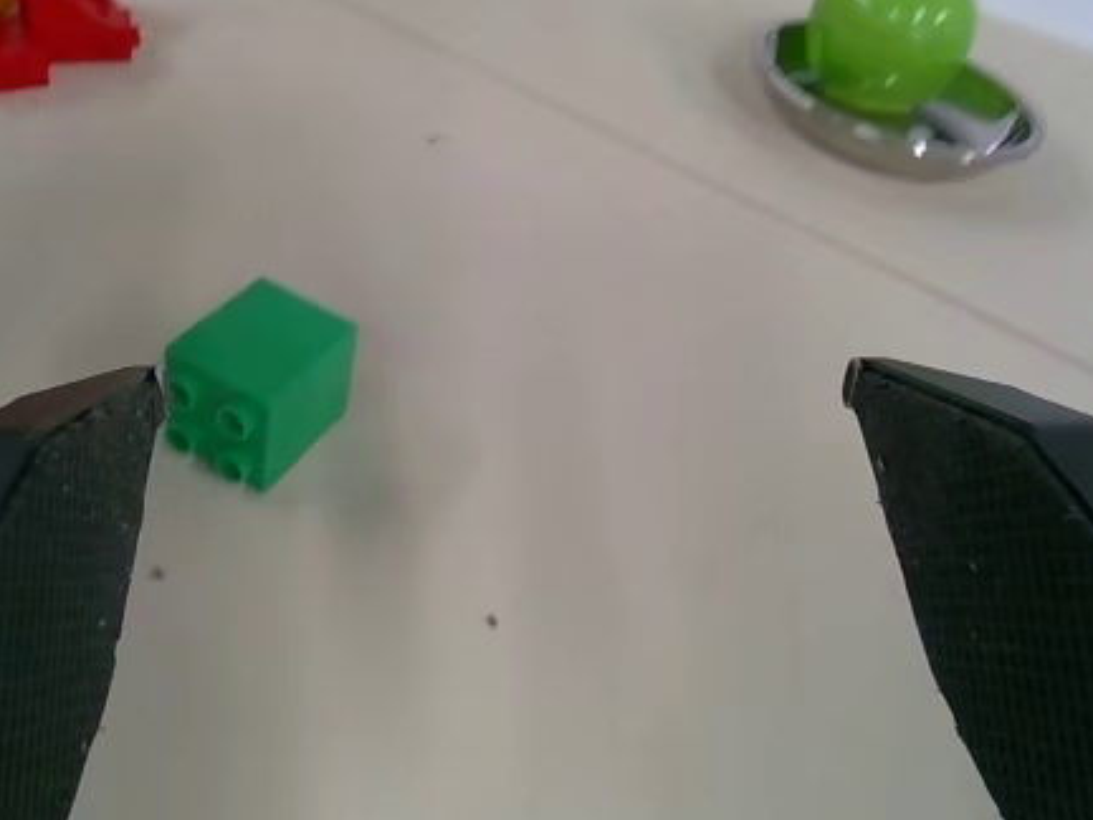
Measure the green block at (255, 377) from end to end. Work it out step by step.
Physical span ≈ 4.8 cm
Endpoints: (210, 468), (298, 294)
Span in pixels = sqrt((298 - 210)^2 + (468 - 294)^2) = 195 px
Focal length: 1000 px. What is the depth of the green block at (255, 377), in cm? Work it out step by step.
Distance = focal length * physical span / span in pixels = 1000 * 4.8 / 195 = 24.6 cm
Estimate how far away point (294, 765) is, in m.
0.194
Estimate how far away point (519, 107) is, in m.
0.432
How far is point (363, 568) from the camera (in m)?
0.232
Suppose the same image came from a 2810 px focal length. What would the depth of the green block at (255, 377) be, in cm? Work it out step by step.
Distance = focal length * physical span / span in pixels = 2810 * 4.8 / 195 = 69.2 cm
